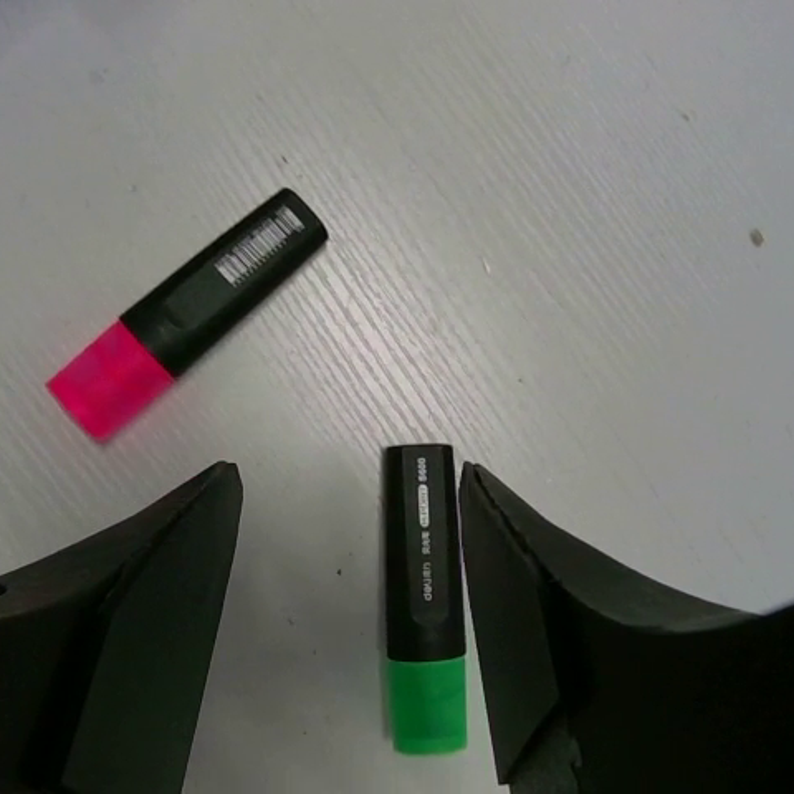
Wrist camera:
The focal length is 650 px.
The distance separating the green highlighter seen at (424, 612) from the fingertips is 9.0 cm.
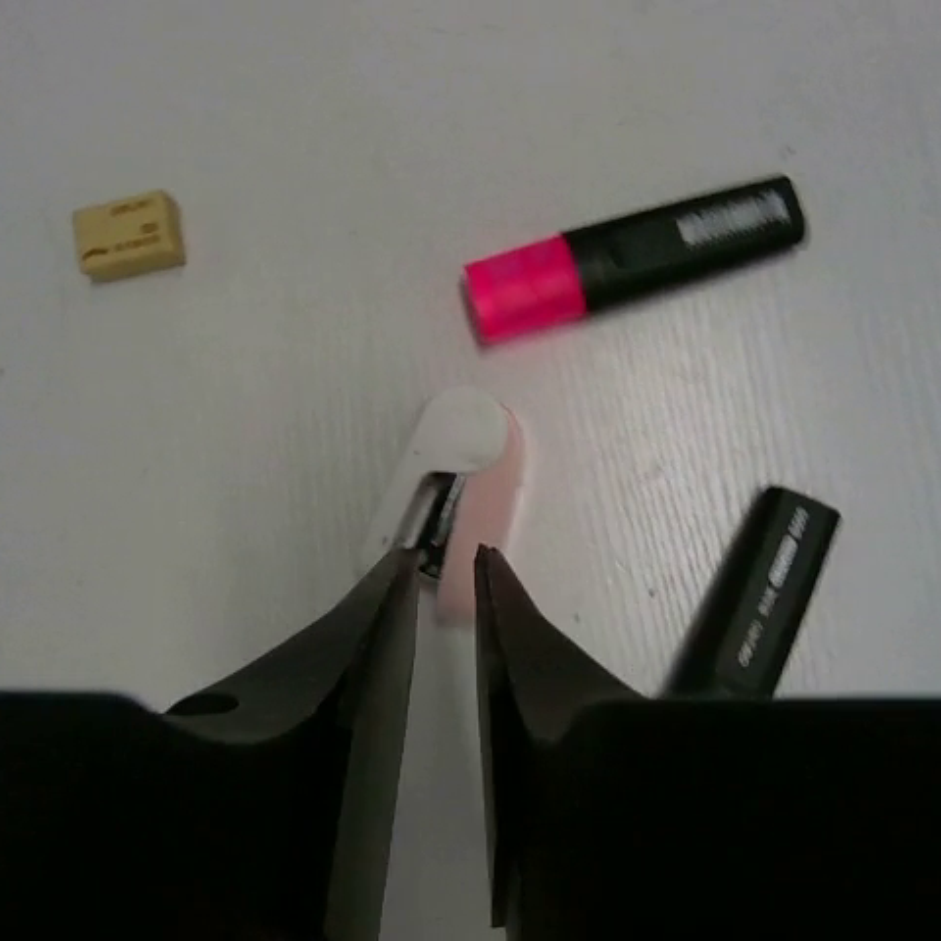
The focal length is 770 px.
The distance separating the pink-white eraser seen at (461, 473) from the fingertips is 7.4 cm.
